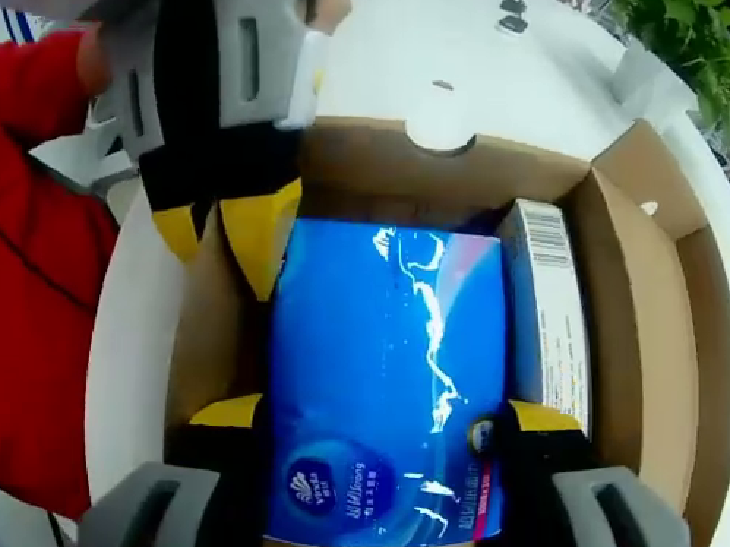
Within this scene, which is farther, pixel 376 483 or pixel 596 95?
pixel 596 95

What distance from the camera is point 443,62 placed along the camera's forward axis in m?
0.294

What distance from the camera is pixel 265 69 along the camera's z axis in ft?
0.220

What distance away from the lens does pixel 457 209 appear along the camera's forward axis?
0.487 ft

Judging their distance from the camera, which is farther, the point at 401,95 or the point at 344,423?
the point at 401,95

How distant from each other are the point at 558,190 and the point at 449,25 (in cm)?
42.2

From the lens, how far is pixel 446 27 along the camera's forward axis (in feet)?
1.152

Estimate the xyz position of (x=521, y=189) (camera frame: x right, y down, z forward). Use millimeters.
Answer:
(74, -40, 128)

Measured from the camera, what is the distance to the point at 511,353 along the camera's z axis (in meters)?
0.115

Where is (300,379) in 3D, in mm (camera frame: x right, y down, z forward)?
(-22, 37, 101)

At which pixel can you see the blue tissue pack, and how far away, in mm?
(386, 379), 102 mm

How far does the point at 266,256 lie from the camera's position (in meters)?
0.100

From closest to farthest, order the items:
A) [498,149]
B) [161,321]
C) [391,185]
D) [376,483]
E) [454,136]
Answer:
[376,483] < [498,149] < [391,185] < [161,321] < [454,136]

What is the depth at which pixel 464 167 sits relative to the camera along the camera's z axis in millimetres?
123

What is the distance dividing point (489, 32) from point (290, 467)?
0.587m

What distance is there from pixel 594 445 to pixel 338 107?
0.965 ft

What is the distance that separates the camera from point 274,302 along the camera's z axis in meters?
0.114

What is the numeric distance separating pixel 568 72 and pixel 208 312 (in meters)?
0.575
